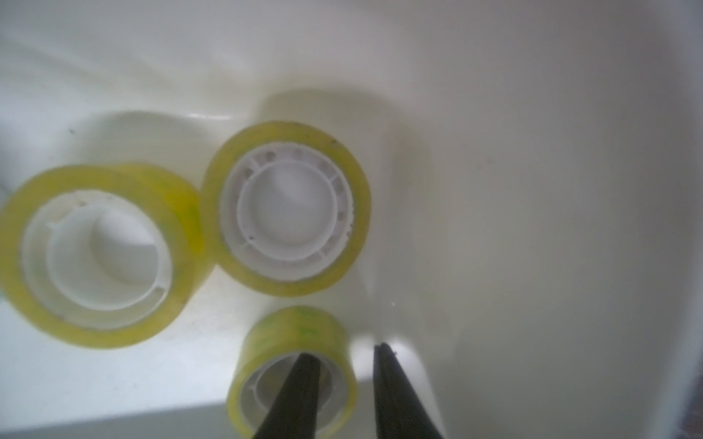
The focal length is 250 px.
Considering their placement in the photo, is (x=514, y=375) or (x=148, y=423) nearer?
(x=148, y=423)

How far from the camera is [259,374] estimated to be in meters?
0.08

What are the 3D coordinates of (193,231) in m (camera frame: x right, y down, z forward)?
(-0.042, 0.004, 0.069)

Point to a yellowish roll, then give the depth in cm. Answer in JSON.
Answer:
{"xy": [293, 341], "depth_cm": 7.9}

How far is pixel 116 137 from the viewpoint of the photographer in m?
0.07

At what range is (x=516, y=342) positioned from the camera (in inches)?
4.58

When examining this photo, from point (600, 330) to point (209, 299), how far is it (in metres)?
0.18

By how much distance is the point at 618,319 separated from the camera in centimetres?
12.2

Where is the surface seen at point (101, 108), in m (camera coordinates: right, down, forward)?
(-0.068, -0.028, 0.069)

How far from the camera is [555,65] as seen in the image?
0.286 feet

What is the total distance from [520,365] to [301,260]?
123 millimetres

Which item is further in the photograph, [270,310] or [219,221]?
[270,310]

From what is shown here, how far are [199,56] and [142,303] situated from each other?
6.8cm

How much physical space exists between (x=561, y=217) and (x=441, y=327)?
2.60 inches

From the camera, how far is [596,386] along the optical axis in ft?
0.43

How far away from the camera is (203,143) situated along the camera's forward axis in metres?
0.07

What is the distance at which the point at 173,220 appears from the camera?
0.07 meters

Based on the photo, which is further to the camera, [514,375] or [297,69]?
[514,375]
